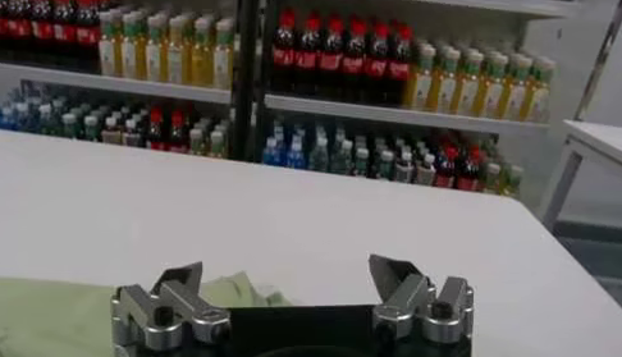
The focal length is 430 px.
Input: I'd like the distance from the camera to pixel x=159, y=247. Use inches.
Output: About 16.7 inches.
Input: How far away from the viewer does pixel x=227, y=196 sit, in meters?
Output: About 0.538 meters.
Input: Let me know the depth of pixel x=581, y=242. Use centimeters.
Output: About 237.3 centimeters.
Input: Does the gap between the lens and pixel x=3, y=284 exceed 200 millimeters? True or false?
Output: True.
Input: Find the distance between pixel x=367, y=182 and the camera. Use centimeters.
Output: About 63.9 centimeters.
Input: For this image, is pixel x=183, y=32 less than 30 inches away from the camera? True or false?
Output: False.
